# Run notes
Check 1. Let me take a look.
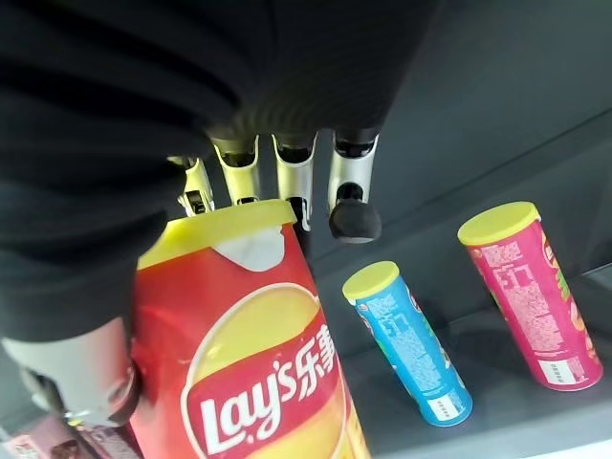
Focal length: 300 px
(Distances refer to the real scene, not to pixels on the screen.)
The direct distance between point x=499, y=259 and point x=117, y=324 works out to 306 mm.
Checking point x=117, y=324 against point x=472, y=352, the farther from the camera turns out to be point x=472, y=352.
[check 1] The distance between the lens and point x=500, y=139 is 396 mm.
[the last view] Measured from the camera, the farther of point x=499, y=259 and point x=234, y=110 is point x=499, y=259.
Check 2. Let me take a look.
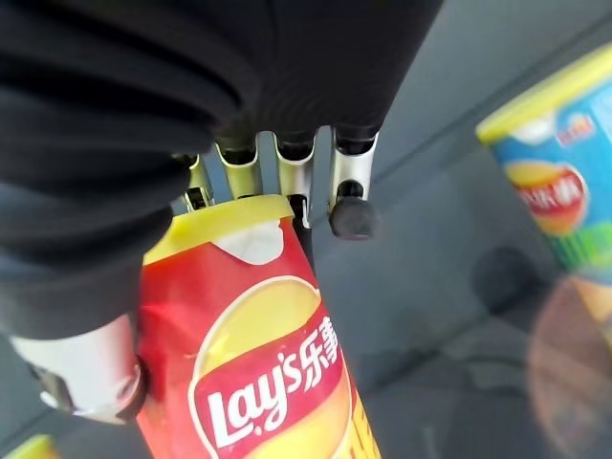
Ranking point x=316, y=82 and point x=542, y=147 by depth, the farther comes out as point x=542, y=147.
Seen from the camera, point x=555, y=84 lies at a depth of 156 mm.
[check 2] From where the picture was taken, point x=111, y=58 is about 40 mm away.
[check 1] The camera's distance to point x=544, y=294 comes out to 275 mm.
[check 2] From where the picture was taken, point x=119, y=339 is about 67 mm away.
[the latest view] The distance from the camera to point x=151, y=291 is 83 mm.
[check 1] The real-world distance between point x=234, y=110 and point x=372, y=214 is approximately 82 mm.
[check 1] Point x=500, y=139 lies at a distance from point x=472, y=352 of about 287 mm.
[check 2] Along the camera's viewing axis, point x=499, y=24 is 291 mm out.
